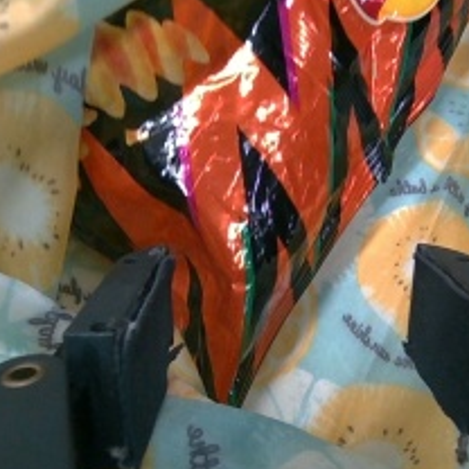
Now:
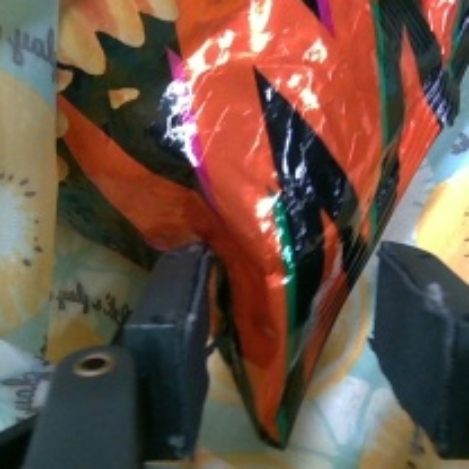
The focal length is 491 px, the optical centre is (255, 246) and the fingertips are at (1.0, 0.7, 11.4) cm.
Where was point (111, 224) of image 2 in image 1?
[108, 234]
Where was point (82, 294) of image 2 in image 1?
[75, 287]
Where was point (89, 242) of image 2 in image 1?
[84, 245]
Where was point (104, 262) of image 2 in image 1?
[96, 262]
